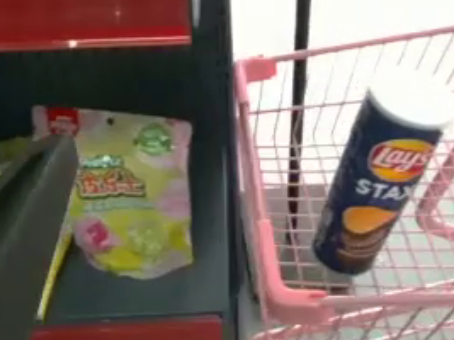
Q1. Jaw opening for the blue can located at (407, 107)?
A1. Close to 66 millimetres.

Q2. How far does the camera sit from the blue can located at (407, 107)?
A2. The blue can located at (407, 107) sits about 424 millimetres away.

